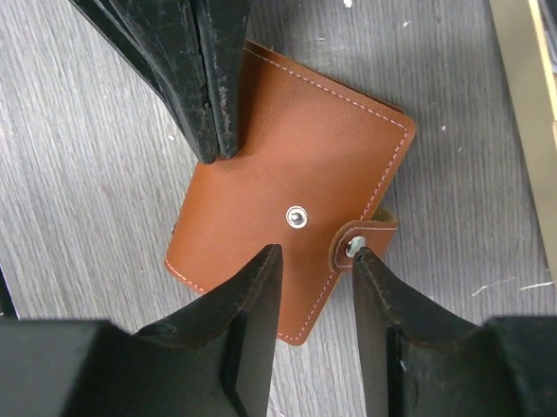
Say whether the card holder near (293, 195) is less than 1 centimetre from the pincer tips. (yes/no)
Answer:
No.
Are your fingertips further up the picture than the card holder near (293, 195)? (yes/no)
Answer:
No.
